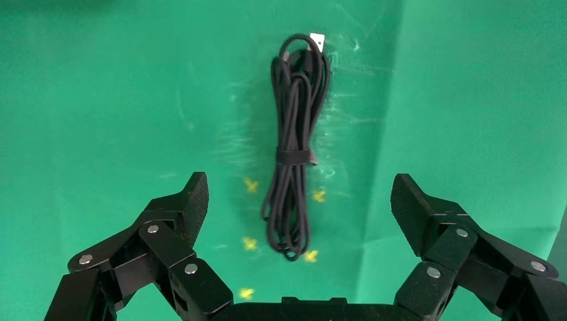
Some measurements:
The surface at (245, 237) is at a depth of 28.6 centimeters.
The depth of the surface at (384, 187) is 25.4 centimeters.
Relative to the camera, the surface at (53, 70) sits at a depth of 28.0 centimeters.
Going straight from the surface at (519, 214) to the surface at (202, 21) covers 31.7 centimeters.
